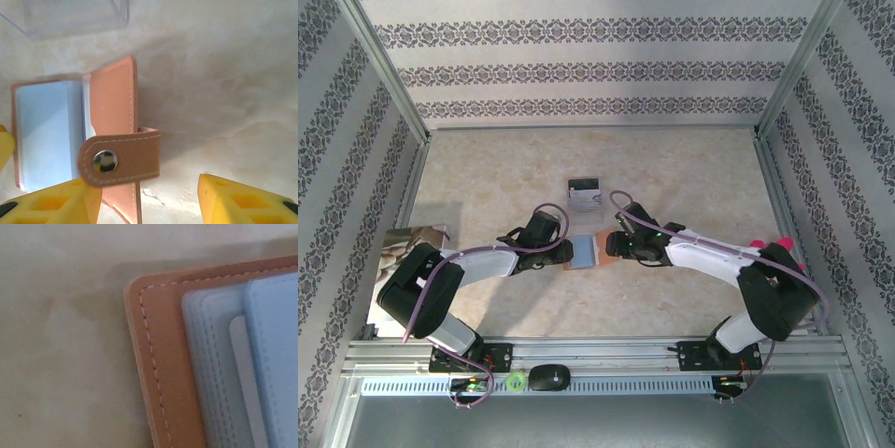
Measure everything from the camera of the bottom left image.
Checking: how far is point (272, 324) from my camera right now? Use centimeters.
It's about 9.6 centimeters away.
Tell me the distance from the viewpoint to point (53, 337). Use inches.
Roughly 3.9 inches.
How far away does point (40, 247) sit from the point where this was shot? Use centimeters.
Around 9.9 centimeters.
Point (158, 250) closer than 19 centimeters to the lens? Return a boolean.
true
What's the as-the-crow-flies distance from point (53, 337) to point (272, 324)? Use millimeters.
Approximately 50 millimeters.
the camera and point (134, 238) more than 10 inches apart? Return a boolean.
false
